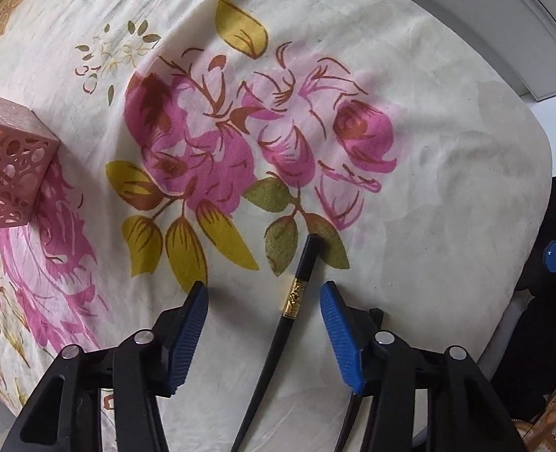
From the viewpoint of this photo, the cloth located at (413, 126) is 12 cm away.
Measured in 3D, the distance from the spot at (111, 310) to the cloth located at (413, 126) is 20 cm.
Seen from the camera, the spot at (390, 329) lies at a depth of 13 cm.
The depth of the spot at (54, 233) is 12 cm.
Looking through the camera, the spot at (111, 310) is about 13 cm away.
From the viewpoint of this photo, the spot at (288, 303) is 12 cm away.
From where the picture was taken, the spot at (316, 359) is about 13 cm away.
The spot at (458, 222) sits 12 cm from the camera.
